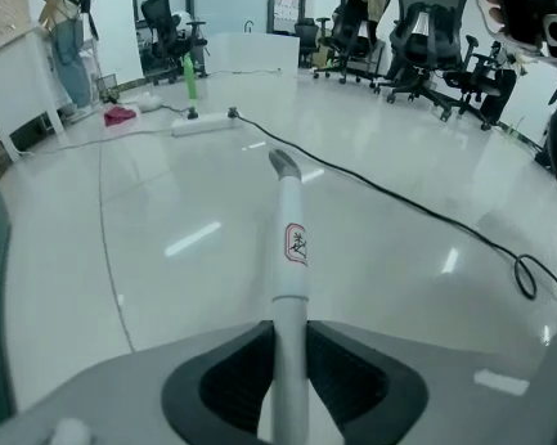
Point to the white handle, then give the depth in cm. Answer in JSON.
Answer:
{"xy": [290, 252], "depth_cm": 12.2}

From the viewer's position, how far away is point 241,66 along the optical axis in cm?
220.3

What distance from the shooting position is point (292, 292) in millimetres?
111

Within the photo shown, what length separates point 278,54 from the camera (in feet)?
7.854

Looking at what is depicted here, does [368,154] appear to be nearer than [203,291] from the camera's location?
No

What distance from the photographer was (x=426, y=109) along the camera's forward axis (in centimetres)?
113.1

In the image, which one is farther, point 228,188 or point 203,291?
point 228,188

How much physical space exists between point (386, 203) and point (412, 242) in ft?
0.274

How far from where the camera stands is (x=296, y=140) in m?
0.468

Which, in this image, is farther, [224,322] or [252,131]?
[252,131]

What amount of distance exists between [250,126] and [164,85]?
2098 mm

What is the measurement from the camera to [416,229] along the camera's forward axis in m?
0.256

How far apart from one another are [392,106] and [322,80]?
1.006m

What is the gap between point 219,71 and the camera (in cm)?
213.7

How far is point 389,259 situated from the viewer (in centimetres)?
22.0

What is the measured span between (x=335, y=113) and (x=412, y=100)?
135.2cm

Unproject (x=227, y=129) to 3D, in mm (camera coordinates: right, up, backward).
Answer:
(-149, 270, -525)

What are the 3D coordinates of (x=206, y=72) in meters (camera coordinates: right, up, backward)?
(-0.931, 1.921, -2.070)
